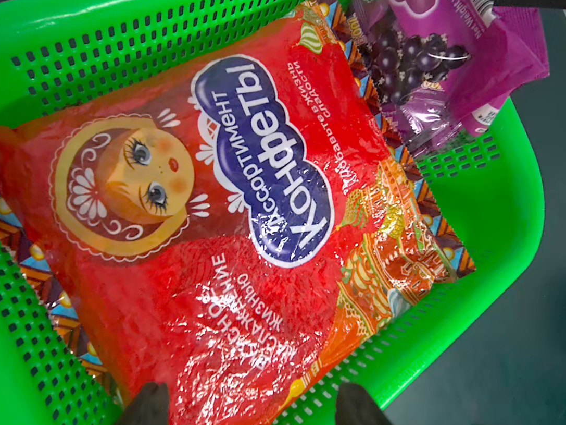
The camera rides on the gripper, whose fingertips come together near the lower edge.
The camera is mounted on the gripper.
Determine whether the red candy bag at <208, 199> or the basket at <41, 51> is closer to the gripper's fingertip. The red candy bag.
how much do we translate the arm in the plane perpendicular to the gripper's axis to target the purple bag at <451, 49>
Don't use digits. Right by one hundred twenty-seven millimetres, then up by seventy-one millimetres.
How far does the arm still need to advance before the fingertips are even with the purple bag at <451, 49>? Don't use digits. One hundred eighty-one millimetres.
